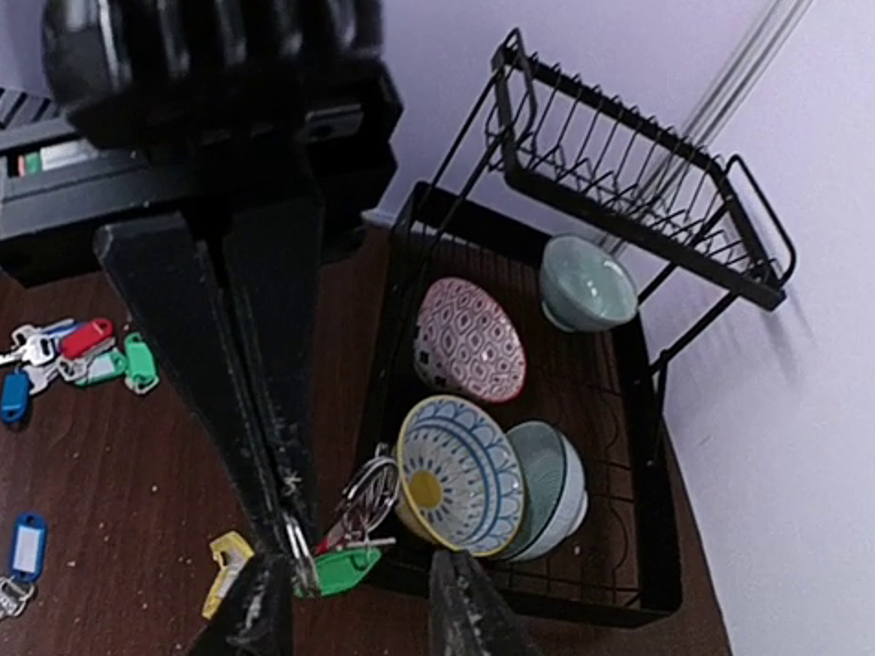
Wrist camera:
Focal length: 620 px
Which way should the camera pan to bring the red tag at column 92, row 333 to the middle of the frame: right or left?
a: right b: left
b
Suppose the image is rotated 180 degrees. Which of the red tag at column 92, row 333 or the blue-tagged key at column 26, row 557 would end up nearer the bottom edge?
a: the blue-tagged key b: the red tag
b
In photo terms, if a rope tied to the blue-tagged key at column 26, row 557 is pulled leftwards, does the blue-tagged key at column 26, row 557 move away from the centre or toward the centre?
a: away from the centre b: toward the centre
a
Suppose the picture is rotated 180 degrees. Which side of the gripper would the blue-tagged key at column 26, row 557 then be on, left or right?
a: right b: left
a
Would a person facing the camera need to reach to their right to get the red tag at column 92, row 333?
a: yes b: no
a
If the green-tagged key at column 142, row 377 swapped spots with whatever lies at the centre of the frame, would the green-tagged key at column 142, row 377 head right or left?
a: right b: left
a
